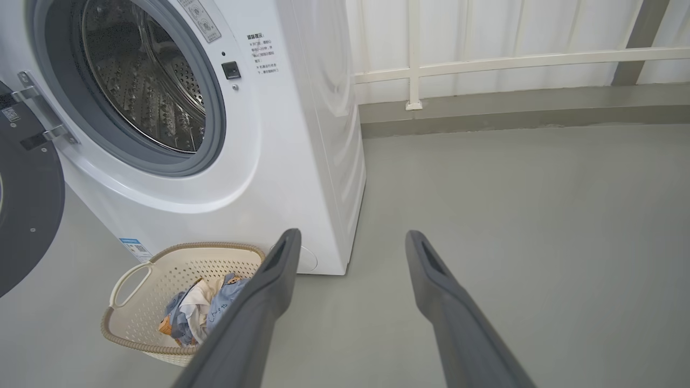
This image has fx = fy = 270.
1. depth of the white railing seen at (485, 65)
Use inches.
41.6
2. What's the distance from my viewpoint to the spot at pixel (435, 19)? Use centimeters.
102.3
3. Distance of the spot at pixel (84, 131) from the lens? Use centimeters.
47.0
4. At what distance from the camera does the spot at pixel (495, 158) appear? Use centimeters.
90.6
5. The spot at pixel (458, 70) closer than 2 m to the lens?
Yes.
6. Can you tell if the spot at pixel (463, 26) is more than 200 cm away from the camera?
No.
